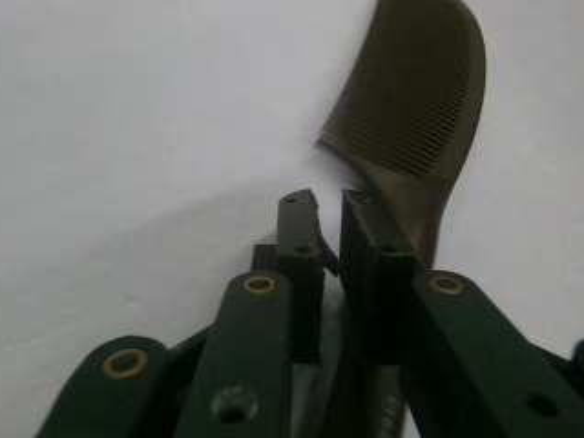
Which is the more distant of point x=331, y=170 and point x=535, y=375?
Point x=331, y=170, it's more distant.
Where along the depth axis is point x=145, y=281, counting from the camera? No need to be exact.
Close to 10cm.
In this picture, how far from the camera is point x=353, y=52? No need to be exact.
Roughly 15cm from the viewpoint.
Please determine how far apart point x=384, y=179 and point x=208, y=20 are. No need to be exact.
They're about 8cm apart.
